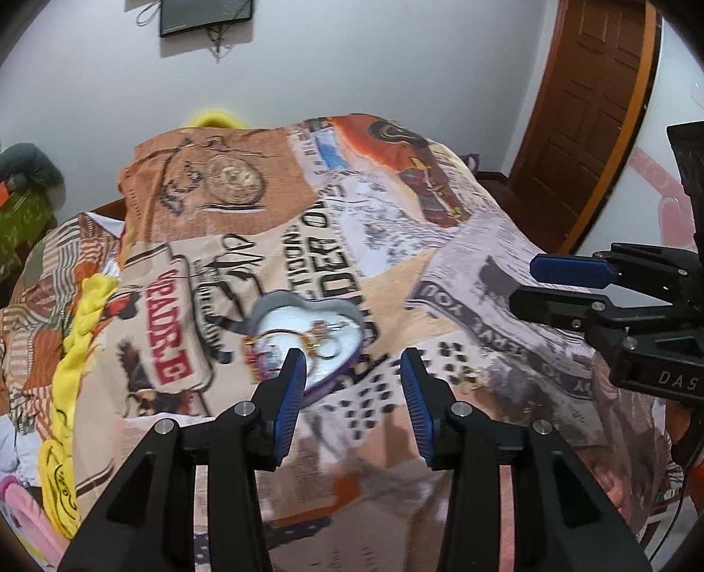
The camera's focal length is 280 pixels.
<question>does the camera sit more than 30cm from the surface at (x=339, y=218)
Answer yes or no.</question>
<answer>Yes.</answer>
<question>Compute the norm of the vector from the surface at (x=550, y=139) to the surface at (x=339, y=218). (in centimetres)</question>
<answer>Roughly 193.9cm.</answer>
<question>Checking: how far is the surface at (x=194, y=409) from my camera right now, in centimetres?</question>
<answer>Roughly 19.5cm.</answer>
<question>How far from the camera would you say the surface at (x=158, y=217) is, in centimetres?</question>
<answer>Roughly 37.4cm.</answer>
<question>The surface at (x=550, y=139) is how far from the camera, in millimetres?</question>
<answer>Roughly 1362mm.</answer>
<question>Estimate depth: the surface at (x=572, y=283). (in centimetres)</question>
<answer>Roughly 12.9cm.</answer>
